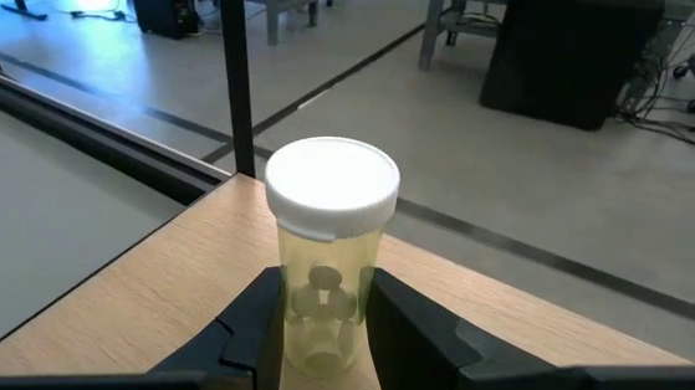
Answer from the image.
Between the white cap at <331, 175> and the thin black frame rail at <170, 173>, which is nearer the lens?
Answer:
the white cap
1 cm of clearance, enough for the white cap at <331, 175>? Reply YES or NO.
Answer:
NO
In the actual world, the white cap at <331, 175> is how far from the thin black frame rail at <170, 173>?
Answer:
6.8 in
